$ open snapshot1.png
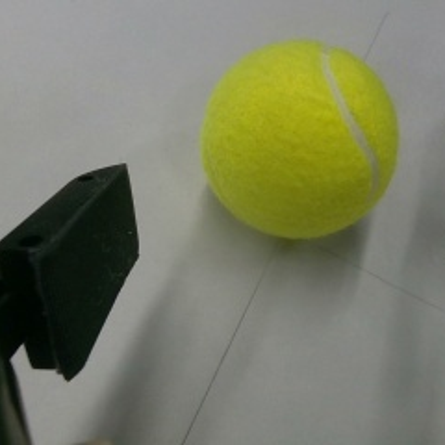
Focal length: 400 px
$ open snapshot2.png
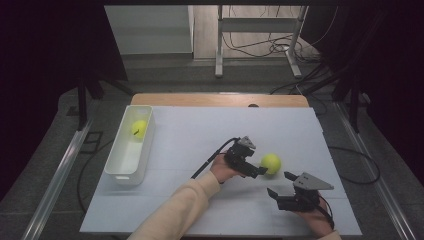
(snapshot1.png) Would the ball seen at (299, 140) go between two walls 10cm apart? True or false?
true

